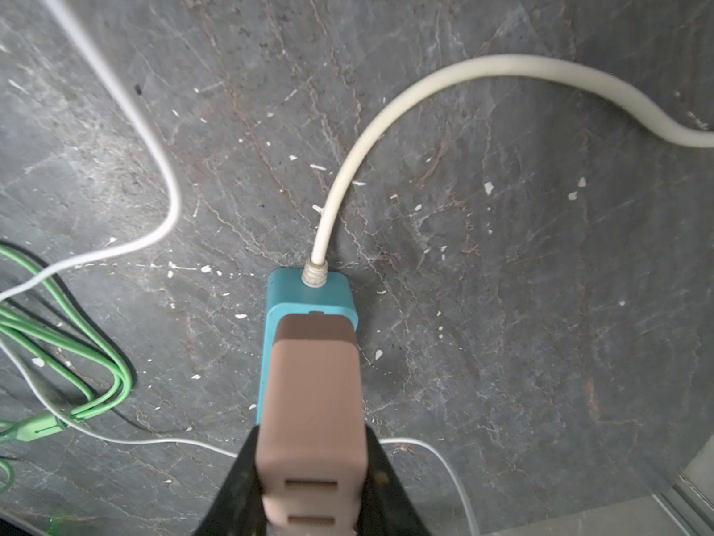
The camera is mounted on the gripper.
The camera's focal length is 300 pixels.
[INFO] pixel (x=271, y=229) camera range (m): 0.16
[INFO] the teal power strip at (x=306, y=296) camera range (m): 0.15
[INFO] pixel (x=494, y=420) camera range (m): 0.30
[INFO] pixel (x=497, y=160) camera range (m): 0.17
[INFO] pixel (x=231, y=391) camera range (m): 0.21
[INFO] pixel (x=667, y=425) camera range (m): 0.36
